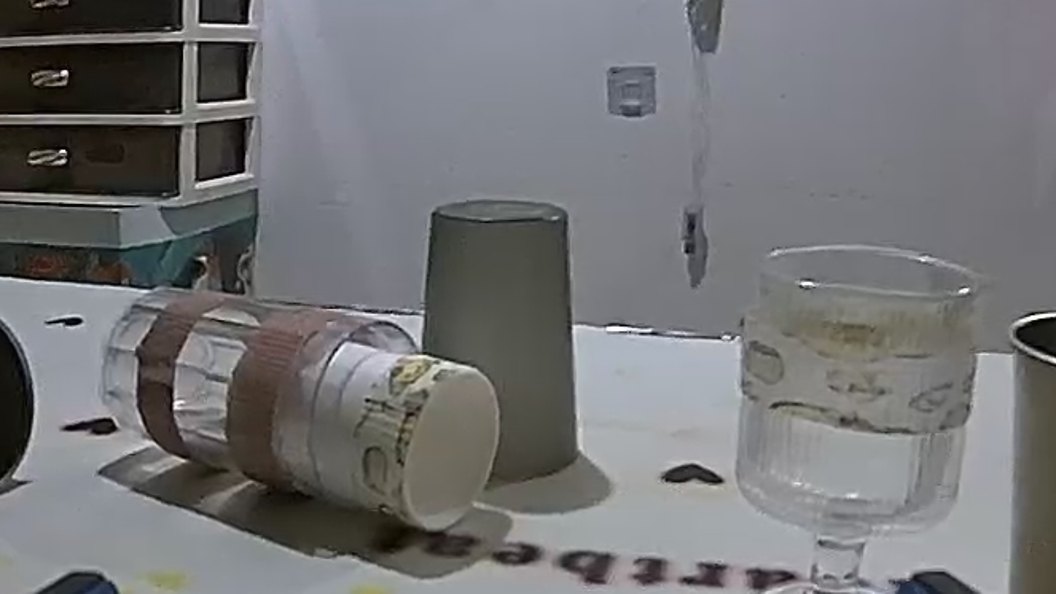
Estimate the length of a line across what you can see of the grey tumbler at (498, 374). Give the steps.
Real size ≈ 11.9 cm
Endpoints: (491, 199), (503, 479)
Size in the image = √((503 - 491)² + (479 - 199)²) = 280 px
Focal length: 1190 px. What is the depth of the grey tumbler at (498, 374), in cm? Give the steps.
Depth = focal length · real size / size in the image = 1190 · 11.9 / 280 = 50.6 cm
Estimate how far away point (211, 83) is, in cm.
129.6
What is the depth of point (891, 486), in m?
0.32
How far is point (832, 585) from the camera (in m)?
0.36
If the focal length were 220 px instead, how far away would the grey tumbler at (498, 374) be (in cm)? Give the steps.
Depth = focal length · real size / size in the image = 220 · 11.9 / 280 = 9.3 cm
